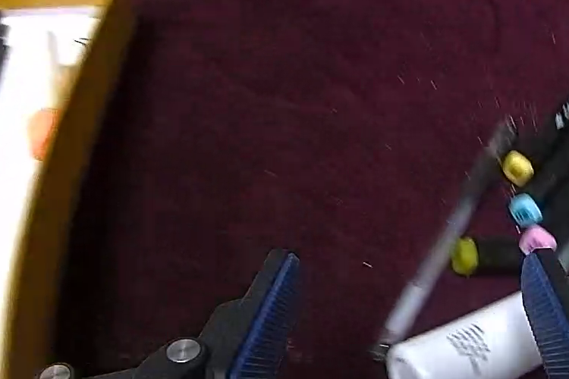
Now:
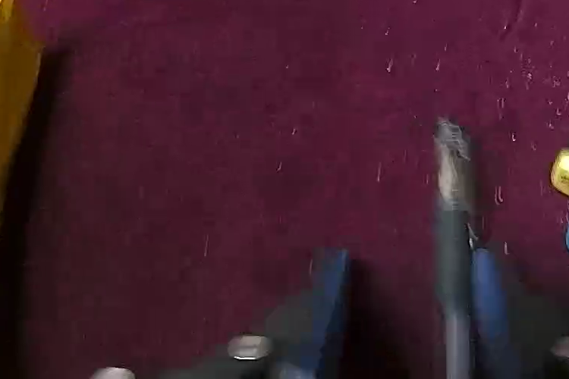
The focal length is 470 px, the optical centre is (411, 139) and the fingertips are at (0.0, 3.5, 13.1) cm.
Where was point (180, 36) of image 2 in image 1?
[246, 32]
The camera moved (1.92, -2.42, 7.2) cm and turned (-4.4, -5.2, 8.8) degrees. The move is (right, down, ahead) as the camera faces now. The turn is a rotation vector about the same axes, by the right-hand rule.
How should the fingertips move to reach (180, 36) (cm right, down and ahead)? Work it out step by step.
Match in image 1: (246, 32)
Lens distortion: too large to triangulate
Depth ≈ 18.1 cm
Right of the camera ≈ -9.9 cm
Down from the camera ≈ -4.4 cm
Offset = (right, down, depth) − fingertips = (-9.9, -4.4, 18.1) − (0.0, 3.5, 13.1) = (-9.9, -7.9, 5.0) cm
Between the fingers? no
